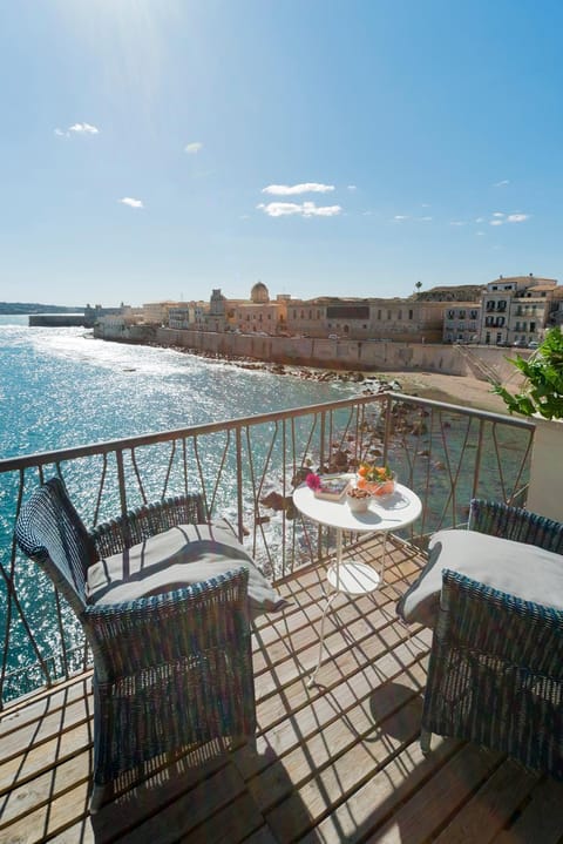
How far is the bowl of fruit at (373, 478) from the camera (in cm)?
249.8
